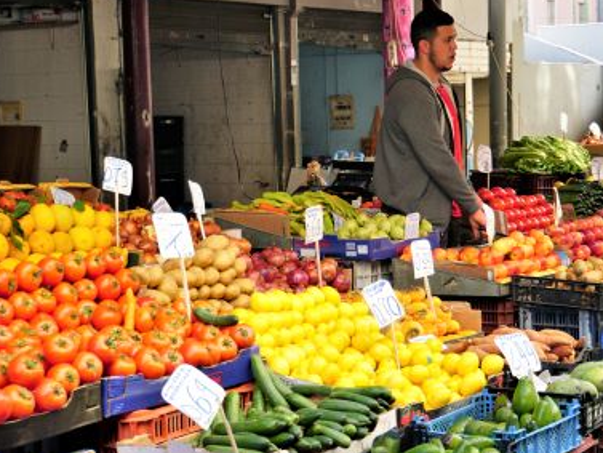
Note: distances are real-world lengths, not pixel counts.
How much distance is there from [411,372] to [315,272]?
7.12 ft

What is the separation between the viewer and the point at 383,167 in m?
7.11

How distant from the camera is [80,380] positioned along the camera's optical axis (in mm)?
4055

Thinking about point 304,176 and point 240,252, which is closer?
point 240,252

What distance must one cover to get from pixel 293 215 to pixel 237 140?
5.51 meters

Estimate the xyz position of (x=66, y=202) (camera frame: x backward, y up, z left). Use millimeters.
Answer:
(-6532, 135, 1315)

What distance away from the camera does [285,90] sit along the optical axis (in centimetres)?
1316

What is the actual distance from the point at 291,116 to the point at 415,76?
6.49 meters

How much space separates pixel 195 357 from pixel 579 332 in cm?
280

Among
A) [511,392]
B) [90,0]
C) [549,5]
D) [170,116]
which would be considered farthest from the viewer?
[549,5]

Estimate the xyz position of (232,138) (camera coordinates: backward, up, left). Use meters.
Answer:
(-13.70, 1.04, 0.81)

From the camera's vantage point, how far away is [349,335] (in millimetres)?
5525

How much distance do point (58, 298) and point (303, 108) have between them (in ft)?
39.4

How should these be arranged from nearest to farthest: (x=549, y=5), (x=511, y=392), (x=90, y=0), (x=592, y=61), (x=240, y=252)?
(x=511, y=392) → (x=240, y=252) → (x=90, y=0) → (x=592, y=61) → (x=549, y=5)

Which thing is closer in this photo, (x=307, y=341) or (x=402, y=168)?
(x=307, y=341)

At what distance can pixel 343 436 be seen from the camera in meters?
4.10

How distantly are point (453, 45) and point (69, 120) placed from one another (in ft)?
17.2

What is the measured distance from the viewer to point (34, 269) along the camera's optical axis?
462 cm

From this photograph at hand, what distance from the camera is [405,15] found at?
8.58 metres

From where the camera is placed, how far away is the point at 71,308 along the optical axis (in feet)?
14.8

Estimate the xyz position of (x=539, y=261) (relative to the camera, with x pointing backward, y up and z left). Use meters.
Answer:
(-7.52, -0.23, -1.57)

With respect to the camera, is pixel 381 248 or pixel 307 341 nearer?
pixel 307 341

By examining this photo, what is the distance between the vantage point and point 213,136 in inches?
548
